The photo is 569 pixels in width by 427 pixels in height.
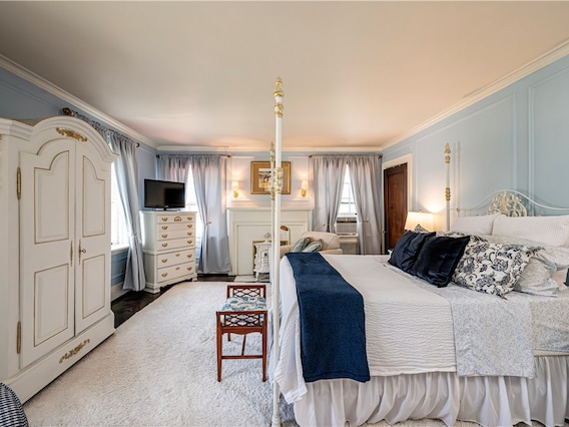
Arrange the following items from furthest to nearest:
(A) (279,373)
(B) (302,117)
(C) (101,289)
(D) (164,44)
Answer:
(B) (302,117) → (C) (101,289) → (D) (164,44) → (A) (279,373)

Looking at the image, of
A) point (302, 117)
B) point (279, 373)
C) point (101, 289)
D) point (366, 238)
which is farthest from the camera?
point (366, 238)

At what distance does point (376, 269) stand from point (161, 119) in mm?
3303

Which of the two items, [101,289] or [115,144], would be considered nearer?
[101,289]

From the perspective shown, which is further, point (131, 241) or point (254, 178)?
point (254, 178)

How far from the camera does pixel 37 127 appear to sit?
5.80 feet

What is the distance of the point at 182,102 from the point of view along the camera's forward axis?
304cm

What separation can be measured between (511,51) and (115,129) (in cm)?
452

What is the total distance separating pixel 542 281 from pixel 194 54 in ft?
9.46

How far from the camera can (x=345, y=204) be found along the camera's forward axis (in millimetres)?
5460

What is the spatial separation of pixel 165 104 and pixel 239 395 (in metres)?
3.03

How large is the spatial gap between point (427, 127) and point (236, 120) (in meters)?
2.72

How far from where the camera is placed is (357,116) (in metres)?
3.61

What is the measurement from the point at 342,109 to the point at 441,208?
1.83 metres

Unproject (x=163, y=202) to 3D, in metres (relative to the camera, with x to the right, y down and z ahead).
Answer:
(-2.12, -0.18, 4.57)

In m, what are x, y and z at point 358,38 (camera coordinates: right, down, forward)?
(0.52, -1.25, 1.95)

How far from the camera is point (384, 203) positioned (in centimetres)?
530

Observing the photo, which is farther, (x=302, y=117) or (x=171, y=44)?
(x=302, y=117)

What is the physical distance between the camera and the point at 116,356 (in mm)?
2264

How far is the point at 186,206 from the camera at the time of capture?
5238mm

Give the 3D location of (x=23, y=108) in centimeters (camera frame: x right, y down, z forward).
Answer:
(-241, -97, 235)

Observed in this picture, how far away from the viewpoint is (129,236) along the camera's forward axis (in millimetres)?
3916

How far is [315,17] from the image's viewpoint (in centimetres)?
172
